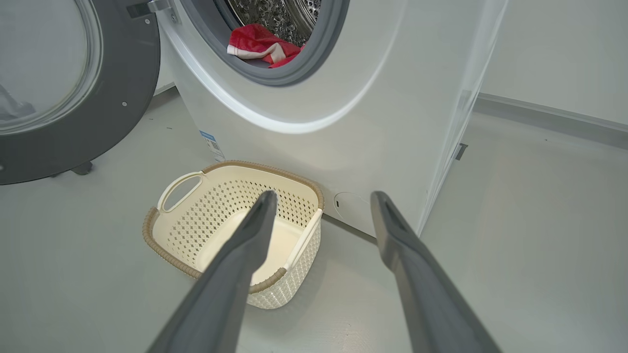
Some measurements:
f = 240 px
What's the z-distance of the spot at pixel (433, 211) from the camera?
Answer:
Somewhere near 54.2 centimetres.
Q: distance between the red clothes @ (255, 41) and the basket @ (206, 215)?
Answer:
About 35.9 centimetres.
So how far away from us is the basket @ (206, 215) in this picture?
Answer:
Somewhere near 53.0 centimetres.
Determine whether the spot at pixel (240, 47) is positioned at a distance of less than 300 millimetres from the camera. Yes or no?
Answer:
no
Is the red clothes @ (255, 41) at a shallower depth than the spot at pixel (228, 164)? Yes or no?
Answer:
yes
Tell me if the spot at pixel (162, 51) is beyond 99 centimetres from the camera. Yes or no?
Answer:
no
